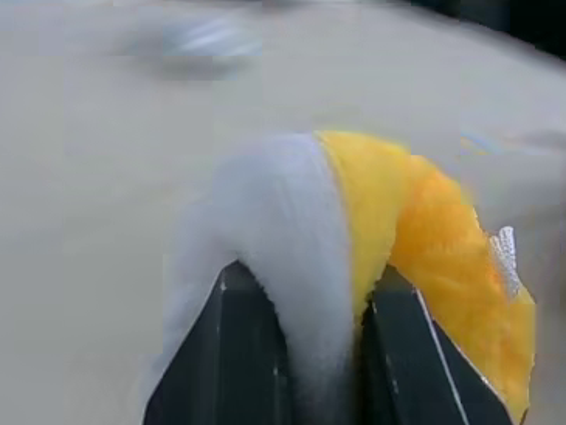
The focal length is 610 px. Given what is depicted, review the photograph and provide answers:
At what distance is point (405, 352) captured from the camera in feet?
0.21

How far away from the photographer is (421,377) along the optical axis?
63 mm

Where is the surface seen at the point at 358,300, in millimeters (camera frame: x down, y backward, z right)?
(10, -72, 9)

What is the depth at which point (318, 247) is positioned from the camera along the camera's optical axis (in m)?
0.07

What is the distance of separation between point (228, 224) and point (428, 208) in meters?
0.03

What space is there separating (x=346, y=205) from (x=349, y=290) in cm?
1.2

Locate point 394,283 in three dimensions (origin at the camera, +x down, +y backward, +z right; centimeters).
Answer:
(0.9, -7.7, 1.4)

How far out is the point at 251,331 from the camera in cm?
6.6

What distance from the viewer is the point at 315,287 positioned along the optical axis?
2.80 inches

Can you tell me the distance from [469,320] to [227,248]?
0.133 feet

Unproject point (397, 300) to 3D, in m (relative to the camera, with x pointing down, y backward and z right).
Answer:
(0.010, -0.073, 0.014)

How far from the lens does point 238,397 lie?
0.06 meters

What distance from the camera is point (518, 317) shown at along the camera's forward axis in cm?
10.5

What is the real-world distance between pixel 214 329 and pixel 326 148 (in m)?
0.03

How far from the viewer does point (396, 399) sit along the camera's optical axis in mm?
61

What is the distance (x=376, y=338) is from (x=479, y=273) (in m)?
0.04

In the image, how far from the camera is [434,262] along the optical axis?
0.10 meters
